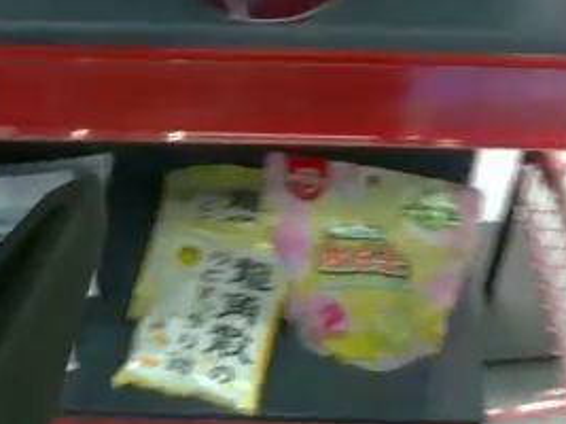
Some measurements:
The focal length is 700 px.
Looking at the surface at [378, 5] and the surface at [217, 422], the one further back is the surface at [217, 422].
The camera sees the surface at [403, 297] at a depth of 57.3 centimeters.
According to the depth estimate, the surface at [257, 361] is 63.8 centimeters from the camera.
